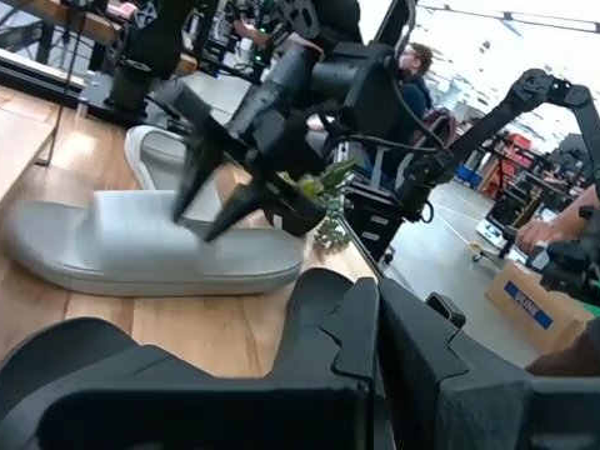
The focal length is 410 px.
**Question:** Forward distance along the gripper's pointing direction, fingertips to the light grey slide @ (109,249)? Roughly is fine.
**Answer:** Projected onto the approach axis, the distance from the fingertips to the light grey slide @ (109,249) comes to 195mm.

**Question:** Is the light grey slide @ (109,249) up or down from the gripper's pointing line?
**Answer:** In the end effector's frame, pointing straight at the light grey slide @ (109,249) requires the gripper to move down.

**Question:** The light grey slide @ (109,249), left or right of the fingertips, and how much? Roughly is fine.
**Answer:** For the fingers to line up with the light grey slide @ (109,249), the hand should shift 197mm to the left.

